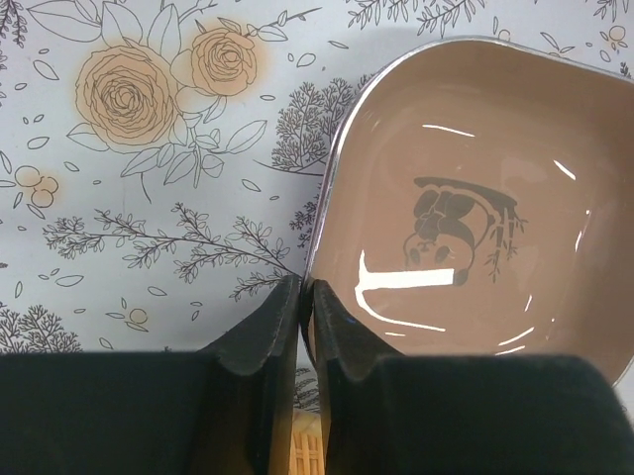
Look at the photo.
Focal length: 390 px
What depth does the camera see point 402,246 at? Roughly is fine. 18 cm
What's the distance from my viewpoint to point 196,27? Roughly is fine. 15 cm
Given 42 cm, is point 479,301 nearer the camera than that? yes
